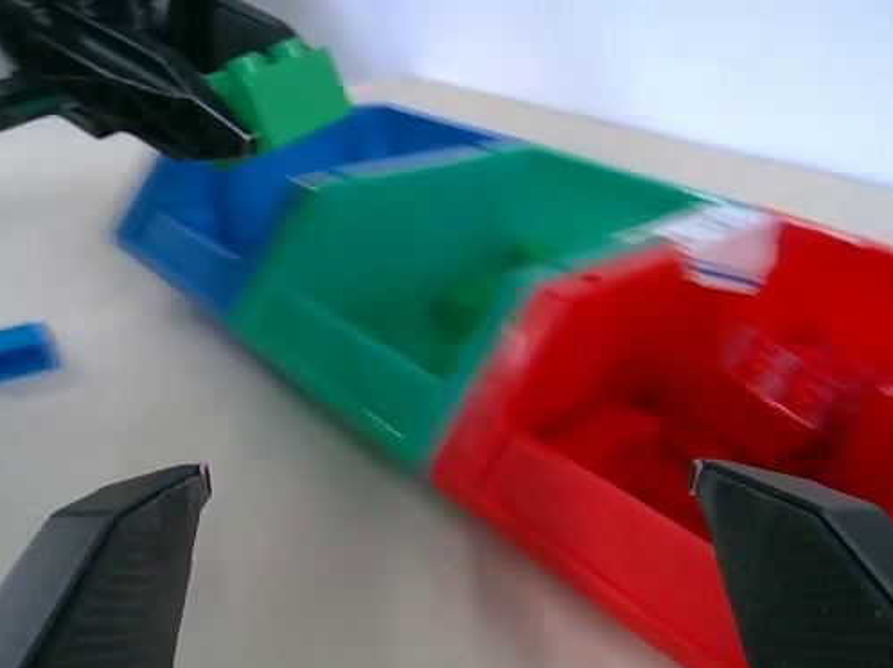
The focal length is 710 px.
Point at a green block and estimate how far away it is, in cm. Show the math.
Location: (288, 94)
Endpoints: (262, 54), (303, 135)
Size in pixels = √((303 − 262)² + (135 − 54)²) = 91 px
Physical size ≈ 2.5 cm
Distance from the camera = focal length × physical size / size in pixels = 710 × 2.5 / 91 = 19.5 cm
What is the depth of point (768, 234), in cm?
26.5
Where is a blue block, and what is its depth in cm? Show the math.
Location: (4, 354)
Endpoints: (7, 328), (18, 375)
Size in pixels = √((18 − 7)² + (375 − 328)²) = 48 px
Physical size ≈ 2.0 cm
Distance from the camera = focal length × physical size / size in pixels = 710 × 2.0 / 48 = 29.6 cm
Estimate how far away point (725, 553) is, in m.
0.09
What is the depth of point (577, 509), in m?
0.18
